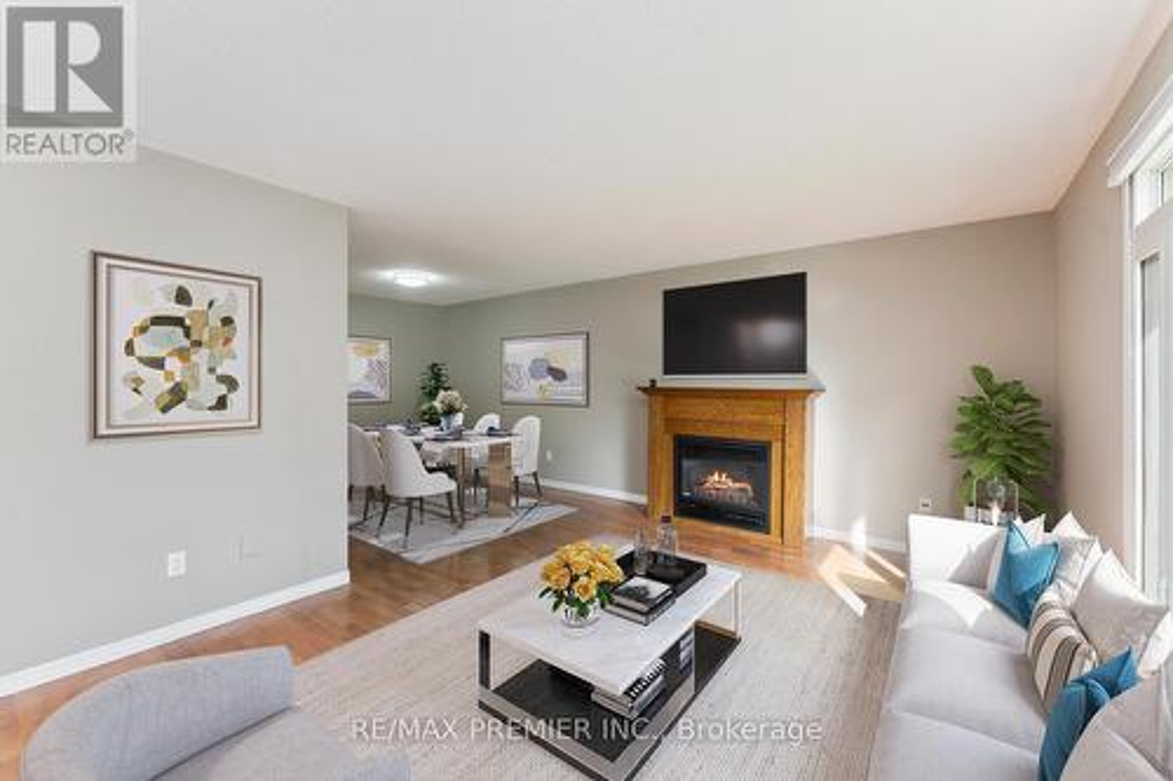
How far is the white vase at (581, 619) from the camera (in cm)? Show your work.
Edges: (561, 617), (600, 617)
True size ≈ 14.5 cm
Size in pixels = 600 - 561 = 39 px
Focal length ≈ 490 px
Distance from the camera = focal length * true size / size in pixels = 490 * 14.5 / 39 = 182.2 cm
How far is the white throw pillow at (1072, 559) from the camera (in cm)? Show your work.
Edges: (1069, 511), (1069, 606)
True size ≈ 34.3 cm
Size in pixels = 606 - 511 = 95 px
Distance from the camera = focal length * true size / size in pixels = 490 * 34.3 / 95 = 176.9 cm
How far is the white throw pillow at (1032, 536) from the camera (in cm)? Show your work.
Edges: (1043, 515), (987, 593)
True size ≈ 42.4 cm
Size in pixels = sqrt((1043 - 987)^2 + (593 - 515)^2) = 96 px
Distance from the camera = focal length * true size / size in pixels = 490 * 42.4 / 96 = 216.4 cm
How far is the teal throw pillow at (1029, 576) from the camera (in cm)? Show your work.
Edges: (1055, 542), (1016, 623)
True size ≈ 34.9 cm
Size in pixels = sqrt((1055 - 1016)^2 + (623 - 542)^2) = 90 px
Distance from the camera = focal length * true size / size in pixels = 490 * 34.9 / 90 = 190.0 cm
